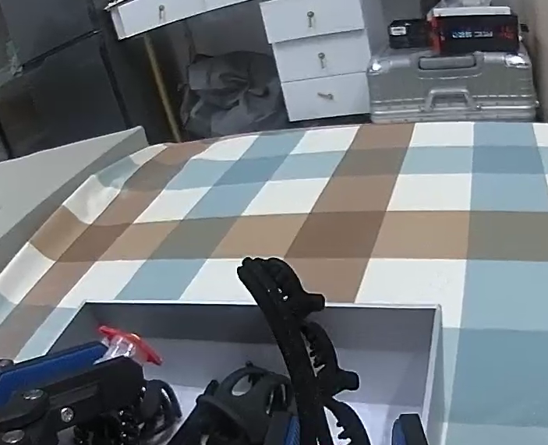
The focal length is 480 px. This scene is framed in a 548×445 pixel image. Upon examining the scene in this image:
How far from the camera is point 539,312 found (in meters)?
0.233

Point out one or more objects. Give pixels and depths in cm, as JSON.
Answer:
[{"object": "long black hair clip", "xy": [302, 348], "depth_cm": 13.6}, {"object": "box", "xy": [435, 356], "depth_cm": 15.0}]

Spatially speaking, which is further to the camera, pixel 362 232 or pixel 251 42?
pixel 251 42

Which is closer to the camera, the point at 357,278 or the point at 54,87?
the point at 357,278

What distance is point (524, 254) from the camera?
0.279m

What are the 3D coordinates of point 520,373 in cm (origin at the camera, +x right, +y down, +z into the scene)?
(11.9, 7.1, 20.3)

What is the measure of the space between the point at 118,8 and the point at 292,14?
72.1cm

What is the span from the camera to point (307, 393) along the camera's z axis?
0.126 meters

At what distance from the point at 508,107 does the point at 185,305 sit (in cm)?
125.8

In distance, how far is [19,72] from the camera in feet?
6.807

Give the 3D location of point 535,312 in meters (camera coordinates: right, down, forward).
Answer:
(0.144, 0.046, 0.234)

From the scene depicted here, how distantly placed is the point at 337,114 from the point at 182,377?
1.533 meters

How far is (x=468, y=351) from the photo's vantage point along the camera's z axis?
8.87 inches

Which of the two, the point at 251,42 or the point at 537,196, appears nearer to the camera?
the point at 537,196

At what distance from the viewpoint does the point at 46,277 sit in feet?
1.429

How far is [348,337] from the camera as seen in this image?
194mm

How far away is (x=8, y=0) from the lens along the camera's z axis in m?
1.773

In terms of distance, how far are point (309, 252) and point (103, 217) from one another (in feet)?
0.899
